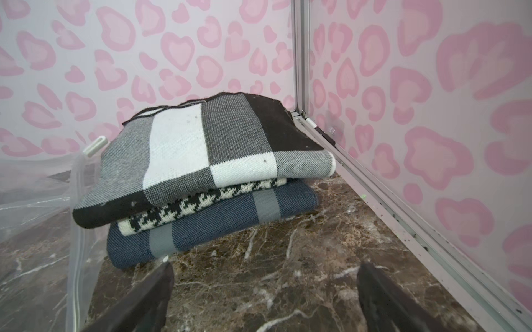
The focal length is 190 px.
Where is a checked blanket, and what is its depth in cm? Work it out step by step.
Position in the image: (255, 208)
Endpoints: (107, 248), (316, 196)
Apparent span = sqrt((316 - 107)**2 + (248 - 196)**2) = 215 px
True span ~ 28.8 cm
Depth = focal length * true span / apparent span = 190 * 28.8 / 215 = 25.5 cm
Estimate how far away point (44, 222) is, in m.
0.346
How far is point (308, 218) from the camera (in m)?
0.273
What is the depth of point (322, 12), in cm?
40.4
